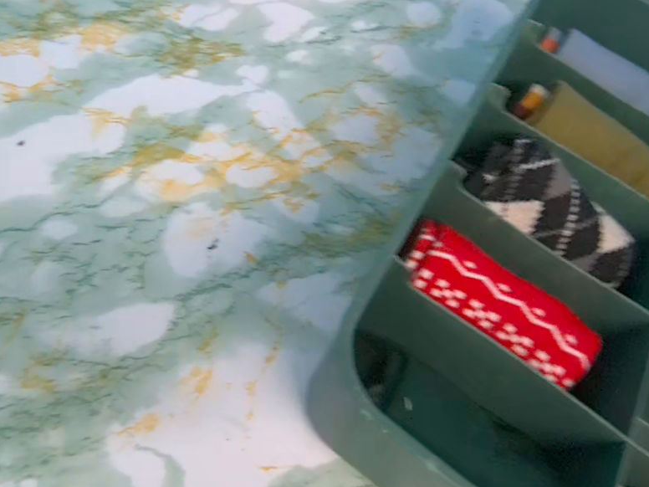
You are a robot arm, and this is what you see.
What's the distance to the spot at pixel [531, 483] from the camera position?
Answer: 0.247 m
How much distance separates the camera from the spot at pixel [445, 406]?
Answer: 0.252 m
Give the 3D distance separating the spot at pixel [445, 406] and the spot at pixel [27, 84].
Answer: 0.284 m
Estimate the depth separation of the spot at pixel [380, 35] relative to the spot at pixel [211, 172].
Answer: 0.094 m
Camera distance of the spot at pixel [482, 248]?
Answer: 0.288 m
what is distance of the spot at pixel [27, 84] to the camera
Answer: 0.314 m
